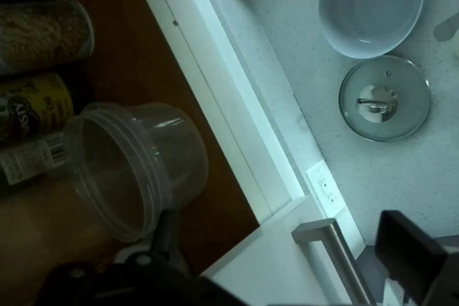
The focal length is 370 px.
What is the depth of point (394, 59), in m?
0.669
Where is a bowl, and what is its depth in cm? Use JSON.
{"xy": [367, 25], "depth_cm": 67.9}
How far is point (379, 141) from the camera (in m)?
0.747
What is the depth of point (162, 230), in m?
0.135
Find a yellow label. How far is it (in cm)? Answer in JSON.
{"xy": [20, 107], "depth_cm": 33.8}
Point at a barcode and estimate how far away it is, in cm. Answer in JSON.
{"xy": [54, 142], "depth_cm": 41.6}
